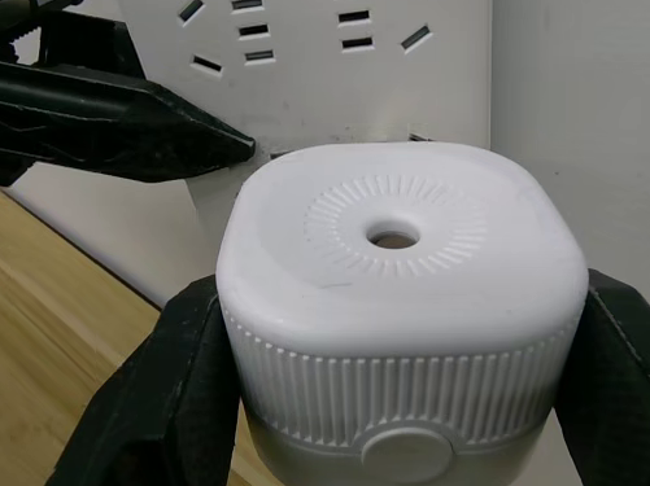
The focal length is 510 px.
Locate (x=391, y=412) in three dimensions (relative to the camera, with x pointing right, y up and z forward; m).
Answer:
(0.009, -0.023, 0.068)

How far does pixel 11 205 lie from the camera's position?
518mm

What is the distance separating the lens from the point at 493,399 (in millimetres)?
68

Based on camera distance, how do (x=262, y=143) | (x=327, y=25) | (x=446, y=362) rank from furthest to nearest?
(x=262, y=143) > (x=327, y=25) > (x=446, y=362)

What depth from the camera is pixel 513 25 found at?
0.124 meters

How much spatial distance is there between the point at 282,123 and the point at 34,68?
2.55 inches

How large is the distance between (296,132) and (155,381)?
0.087 m

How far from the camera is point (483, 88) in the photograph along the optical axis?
0.430 ft

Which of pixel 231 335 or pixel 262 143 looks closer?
pixel 231 335

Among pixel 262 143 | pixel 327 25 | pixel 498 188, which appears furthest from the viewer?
pixel 262 143

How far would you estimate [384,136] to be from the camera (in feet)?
0.443

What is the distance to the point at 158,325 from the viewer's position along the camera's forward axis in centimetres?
7.7

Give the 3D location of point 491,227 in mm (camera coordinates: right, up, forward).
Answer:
(27, 2, 81)

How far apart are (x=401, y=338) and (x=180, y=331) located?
0.033m

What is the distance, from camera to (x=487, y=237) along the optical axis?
79 millimetres

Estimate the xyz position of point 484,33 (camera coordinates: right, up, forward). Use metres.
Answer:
(0.040, 0.052, 0.122)

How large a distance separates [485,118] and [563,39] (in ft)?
0.089

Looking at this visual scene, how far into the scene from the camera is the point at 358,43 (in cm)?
12.1

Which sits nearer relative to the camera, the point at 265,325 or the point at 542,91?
the point at 265,325

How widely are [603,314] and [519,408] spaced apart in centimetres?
1.9

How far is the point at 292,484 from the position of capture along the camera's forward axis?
83mm

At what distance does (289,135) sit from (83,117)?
0.052 m

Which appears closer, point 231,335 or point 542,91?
point 231,335
